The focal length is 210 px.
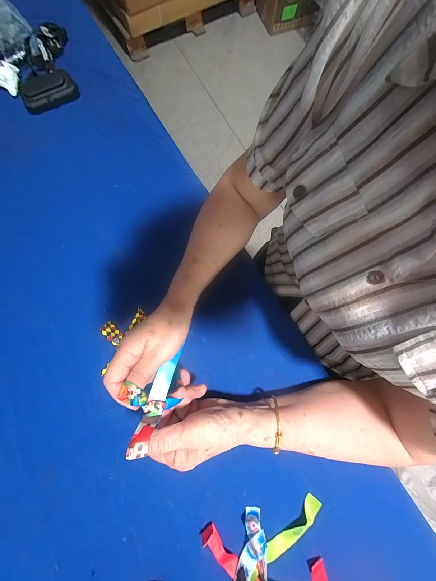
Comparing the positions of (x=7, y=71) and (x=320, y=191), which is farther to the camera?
(x=7, y=71)

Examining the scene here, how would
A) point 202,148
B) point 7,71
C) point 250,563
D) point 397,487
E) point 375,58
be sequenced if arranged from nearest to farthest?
1. point 375,58
2. point 250,563
3. point 397,487
4. point 7,71
5. point 202,148

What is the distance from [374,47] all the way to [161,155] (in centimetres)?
36.6

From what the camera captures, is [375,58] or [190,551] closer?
[375,58]

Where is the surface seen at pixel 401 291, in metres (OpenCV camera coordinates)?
(0.156, 0.001, 0.177)

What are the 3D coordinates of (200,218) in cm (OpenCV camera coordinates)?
(-2.8, -11.3, 32.7)

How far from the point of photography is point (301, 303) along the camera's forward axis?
0.348 meters

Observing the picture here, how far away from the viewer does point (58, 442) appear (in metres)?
0.327

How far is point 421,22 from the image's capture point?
125mm

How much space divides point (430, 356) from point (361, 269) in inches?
3.27

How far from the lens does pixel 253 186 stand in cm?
30.6

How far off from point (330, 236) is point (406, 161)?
7.1 centimetres

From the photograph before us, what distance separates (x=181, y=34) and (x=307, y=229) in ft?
7.876

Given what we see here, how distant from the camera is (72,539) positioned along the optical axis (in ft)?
0.959

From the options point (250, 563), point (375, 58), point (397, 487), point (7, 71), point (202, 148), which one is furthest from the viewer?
point (202, 148)

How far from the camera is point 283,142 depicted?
0.747 ft

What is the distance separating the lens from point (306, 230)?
0.697 ft

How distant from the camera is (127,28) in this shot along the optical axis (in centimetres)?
138.6

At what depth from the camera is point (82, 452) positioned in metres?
0.321

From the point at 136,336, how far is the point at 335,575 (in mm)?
422

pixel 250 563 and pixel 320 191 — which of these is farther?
pixel 250 563

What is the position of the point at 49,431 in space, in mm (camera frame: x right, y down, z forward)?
(-266, 223, 329)

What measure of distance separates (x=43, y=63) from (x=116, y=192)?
338mm
